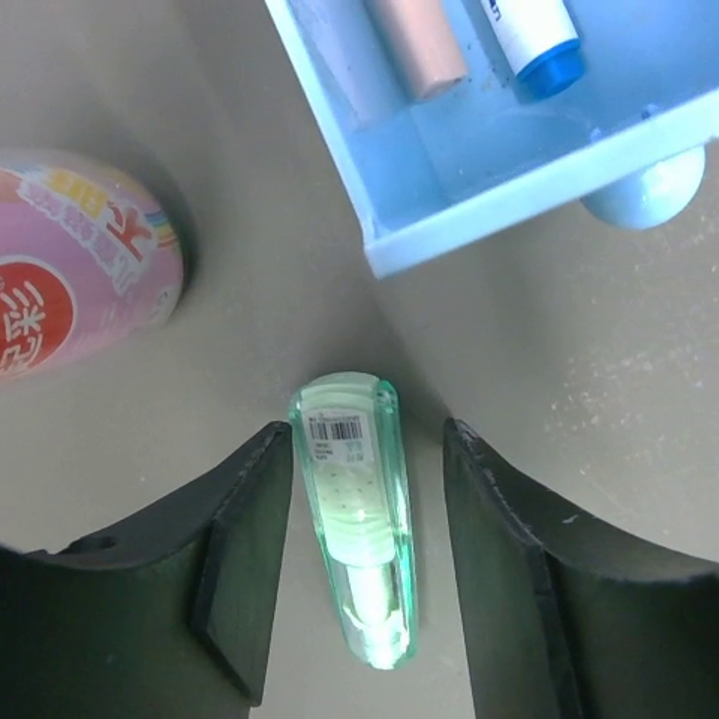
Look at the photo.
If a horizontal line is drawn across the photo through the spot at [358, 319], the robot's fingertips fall below it.
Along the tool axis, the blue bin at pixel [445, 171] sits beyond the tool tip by 0.035 metres.
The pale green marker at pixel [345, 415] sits 0.017 metres from the gripper's fingertips.
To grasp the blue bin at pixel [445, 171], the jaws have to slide right.
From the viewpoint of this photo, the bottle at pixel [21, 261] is 0.095 metres away.
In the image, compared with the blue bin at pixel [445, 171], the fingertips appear lower.
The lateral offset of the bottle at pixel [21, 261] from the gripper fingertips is 0.057 metres left.
